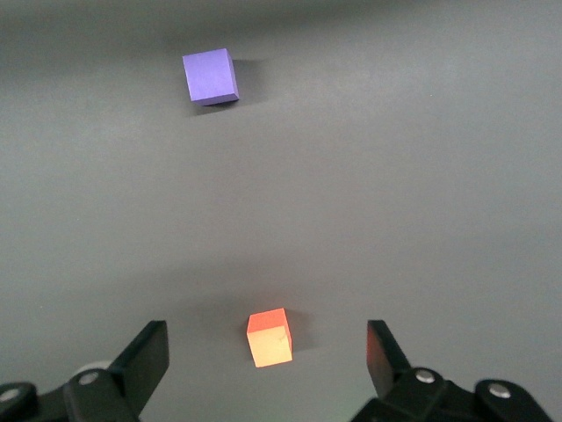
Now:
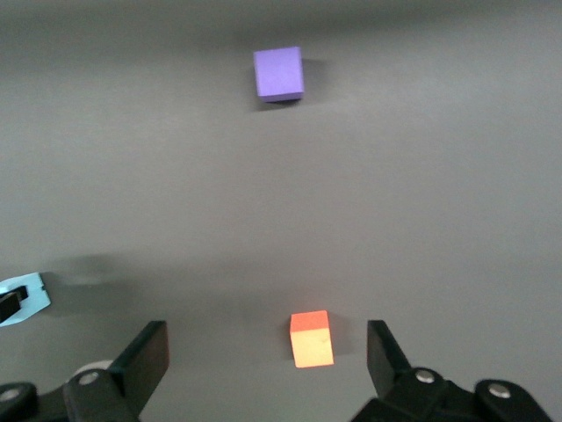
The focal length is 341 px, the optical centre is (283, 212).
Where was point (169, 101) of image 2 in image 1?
[105, 111]
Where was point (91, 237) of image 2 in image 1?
[38, 255]
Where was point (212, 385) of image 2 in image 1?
[178, 392]
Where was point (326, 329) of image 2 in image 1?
[282, 326]
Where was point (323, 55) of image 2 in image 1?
[256, 55]
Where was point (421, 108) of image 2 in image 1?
[357, 101]
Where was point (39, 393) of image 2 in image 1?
on the gripper
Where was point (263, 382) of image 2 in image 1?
[228, 385]
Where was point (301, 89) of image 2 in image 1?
[234, 90]
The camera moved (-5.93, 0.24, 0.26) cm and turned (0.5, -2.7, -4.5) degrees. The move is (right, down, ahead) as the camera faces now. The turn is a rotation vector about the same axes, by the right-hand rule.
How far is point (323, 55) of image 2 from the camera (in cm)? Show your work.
Match in image 1: (256, 55)
Lens distortion: small
With the camera's turn undone = (256, 55) rotated by (-0.5, 2.7, 4.5) degrees = (284, 58)
Shift in x = 284 - 323 = -39 px
Pixels from centre = 284 - 283 = 1 px
Depth = (focal length · move right - pixels from centre · move ahead) / shift = (341 · (-5.93) - 1 · 0.26) / (-39) = (-2022.13 - 0.26) / (-39) = -2022.39 / (-39) = 51.9 cm
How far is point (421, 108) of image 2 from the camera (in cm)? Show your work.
Match in image 1: (357, 101)
Lens distortion: small
With the camera's turn undone = (357, 101) rotated by (-0.5, 2.7, 4.5) degrees = (382, 110)
Shift in x = 382 - 421 = -39 px
Pixels from centre = 382 - 283 = 99 px
Depth = (focal length · move right - pixels from centre · move ahead) / shift = (341 · (-5.93) - 99 · 0.26) / (-39) = (-2022.13 - 25.74) / (-39) = -2047.87 / (-39) = 52.5 cm
